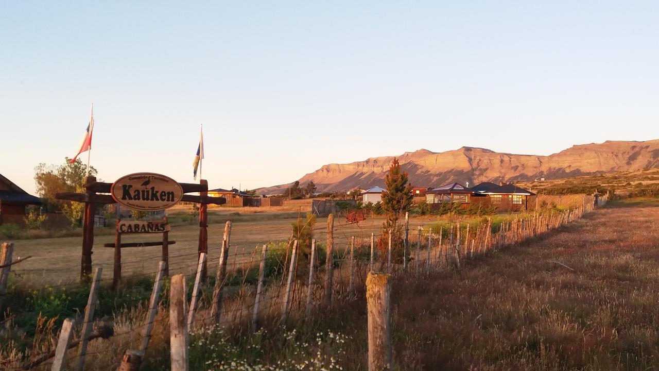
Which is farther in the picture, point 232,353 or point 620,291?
point 620,291

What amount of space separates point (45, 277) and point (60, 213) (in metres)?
24.1

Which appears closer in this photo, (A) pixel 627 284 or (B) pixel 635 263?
(A) pixel 627 284

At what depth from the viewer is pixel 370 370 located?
3.89 metres

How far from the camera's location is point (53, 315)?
7754 mm

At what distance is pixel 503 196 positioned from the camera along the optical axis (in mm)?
55031

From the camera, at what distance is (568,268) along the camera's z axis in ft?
39.3

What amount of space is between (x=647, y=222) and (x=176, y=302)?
33976 millimetres

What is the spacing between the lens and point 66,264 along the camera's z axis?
51.1ft

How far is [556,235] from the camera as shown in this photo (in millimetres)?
22656

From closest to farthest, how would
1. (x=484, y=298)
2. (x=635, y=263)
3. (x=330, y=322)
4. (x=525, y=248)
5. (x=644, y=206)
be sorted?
(x=330, y=322)
(x=484, y=298)
(x=635, y=263)
(x=525, y=248)
(x=644, y=206)

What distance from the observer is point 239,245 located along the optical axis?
2042 cm

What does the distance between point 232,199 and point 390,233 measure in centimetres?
7185

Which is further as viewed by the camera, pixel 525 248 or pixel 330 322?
pixel 525 248

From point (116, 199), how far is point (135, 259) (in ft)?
27.6

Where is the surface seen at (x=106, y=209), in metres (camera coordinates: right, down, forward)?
(-17.56, 1.93, 35.53)

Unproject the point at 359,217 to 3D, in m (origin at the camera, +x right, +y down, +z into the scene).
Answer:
(2.14, 2.28, 32.50)

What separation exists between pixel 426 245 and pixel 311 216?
1021cm

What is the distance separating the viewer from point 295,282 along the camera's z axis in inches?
293

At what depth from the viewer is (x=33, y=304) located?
8.57m

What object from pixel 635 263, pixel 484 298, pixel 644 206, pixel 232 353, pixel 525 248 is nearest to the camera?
pixel 232 353

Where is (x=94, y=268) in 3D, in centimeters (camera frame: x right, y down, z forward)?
(-770, 273, 1480)

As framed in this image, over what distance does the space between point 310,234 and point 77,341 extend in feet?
21.0
